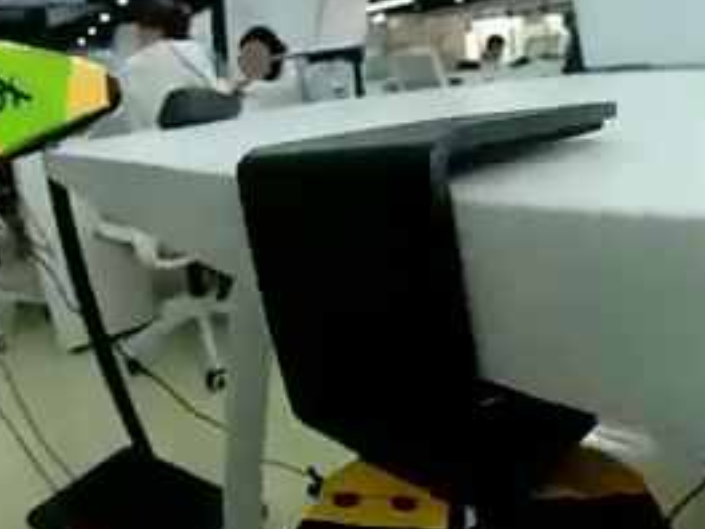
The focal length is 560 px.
- Estimate the true distance between pixel (479, 297) and pixel (62, 439). Give it in millimeters. Tell me briefly.
- I'd say 1631 mm.
- Depth reading at pixel (62, 439) in millimeters? Tell me briefly.
- Estimated at 1372 mm.
- Can you estimate how far pixel (503, 337) is from the black C-shaped fixture seen at (380, 300) in millimeters? Tell me briefly.
- Around 17 mm, point to point.
